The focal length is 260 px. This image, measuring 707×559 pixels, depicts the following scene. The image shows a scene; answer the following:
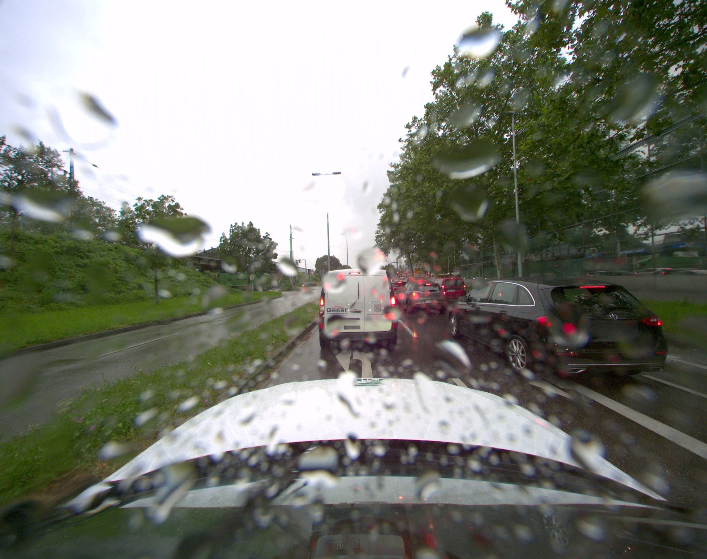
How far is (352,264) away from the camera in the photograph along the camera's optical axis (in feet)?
18.6

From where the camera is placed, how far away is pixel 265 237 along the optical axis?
105 ft

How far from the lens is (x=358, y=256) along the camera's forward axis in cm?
563

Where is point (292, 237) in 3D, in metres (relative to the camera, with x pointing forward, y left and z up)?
(53.04, 13.30, 7.90)

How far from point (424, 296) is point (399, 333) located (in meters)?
6.24

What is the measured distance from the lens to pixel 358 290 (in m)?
5.59

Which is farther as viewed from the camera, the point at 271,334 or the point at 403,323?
the point at 271,334

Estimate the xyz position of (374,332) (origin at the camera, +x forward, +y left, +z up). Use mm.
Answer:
(5604, -347, -1137)

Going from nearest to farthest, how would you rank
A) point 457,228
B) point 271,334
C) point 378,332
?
1. point 378,332
2. point 271,334
3. point 457,228

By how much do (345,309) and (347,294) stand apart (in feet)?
1.05

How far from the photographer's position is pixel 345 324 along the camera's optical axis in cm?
557

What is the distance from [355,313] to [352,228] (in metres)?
1.80

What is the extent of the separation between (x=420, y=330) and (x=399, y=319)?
6103mm

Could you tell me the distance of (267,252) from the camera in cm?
3331

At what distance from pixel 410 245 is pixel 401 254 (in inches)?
594

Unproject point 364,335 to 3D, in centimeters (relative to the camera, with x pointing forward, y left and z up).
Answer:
(549, -13, -117)

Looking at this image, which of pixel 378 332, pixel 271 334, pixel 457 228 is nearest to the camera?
pixel 378 332

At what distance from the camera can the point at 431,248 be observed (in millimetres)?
29108

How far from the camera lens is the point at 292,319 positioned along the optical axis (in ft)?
28.1

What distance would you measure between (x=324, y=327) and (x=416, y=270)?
39.4 meters

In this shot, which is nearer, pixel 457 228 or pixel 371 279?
pixel 371 279

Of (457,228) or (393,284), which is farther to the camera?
(457,228)

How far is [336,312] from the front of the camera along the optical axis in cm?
561
